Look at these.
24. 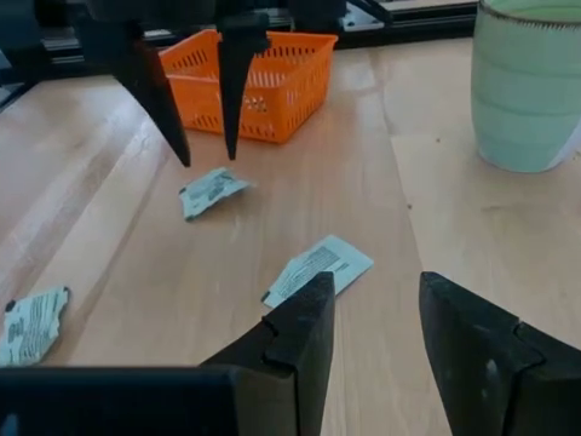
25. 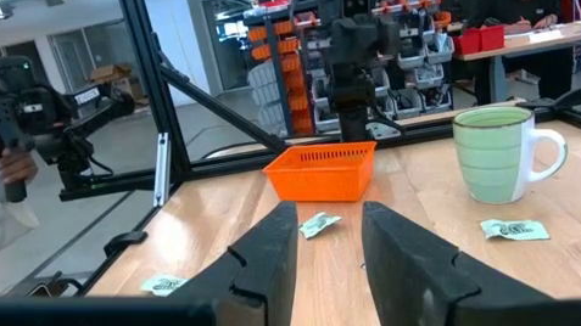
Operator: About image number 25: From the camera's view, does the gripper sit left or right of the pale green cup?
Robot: Left.
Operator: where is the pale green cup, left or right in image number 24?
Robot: Right.
